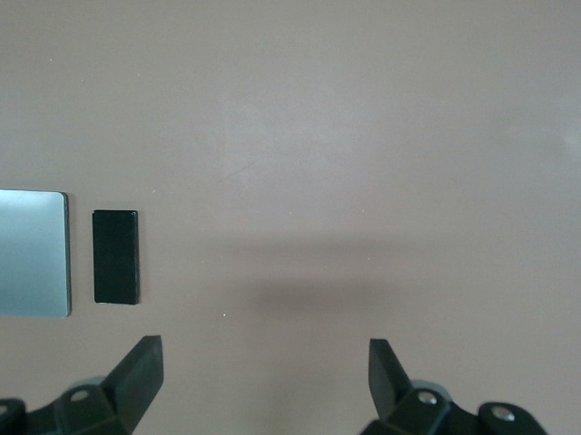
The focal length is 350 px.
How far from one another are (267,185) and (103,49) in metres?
0.332

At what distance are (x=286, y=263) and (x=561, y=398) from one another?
52.2 centimetres

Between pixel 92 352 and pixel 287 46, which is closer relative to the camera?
pixel 287 46

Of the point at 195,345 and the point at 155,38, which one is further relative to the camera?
the point at 195,345

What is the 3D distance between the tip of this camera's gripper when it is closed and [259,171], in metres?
0.423

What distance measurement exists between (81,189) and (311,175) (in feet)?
1.237

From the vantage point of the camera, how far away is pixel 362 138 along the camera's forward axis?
1.817 ft

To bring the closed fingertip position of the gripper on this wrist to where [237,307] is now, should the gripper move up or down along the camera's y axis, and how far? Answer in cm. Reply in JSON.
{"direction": "down", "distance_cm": 8.9}

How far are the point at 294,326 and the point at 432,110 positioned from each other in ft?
1.361

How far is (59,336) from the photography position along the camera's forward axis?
0.598 m

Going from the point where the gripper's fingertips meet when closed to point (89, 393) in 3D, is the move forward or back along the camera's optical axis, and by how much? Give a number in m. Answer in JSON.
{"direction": "back", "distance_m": 0.057}

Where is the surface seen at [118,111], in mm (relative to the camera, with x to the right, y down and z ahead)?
(-277, -171, 555)

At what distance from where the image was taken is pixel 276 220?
22.45 inches

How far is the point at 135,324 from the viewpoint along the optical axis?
59.4 centimetres

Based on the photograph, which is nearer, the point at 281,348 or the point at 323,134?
the point at 323,134

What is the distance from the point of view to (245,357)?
0.596 metres

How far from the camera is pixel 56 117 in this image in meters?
0.557

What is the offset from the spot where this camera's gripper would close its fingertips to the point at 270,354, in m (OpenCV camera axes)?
(-0.026, 0.171, 0.431)

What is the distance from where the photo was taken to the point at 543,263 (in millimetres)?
570

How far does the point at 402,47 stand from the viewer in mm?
538

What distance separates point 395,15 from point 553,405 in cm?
69.5

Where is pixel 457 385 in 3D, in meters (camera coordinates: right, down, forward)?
(0.282, 0.285, 0.594)

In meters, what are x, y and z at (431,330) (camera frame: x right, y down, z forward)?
(0.233, 0.187, 0.585)

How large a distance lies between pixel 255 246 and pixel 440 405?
19.15 inches

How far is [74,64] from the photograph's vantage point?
1.797 feet
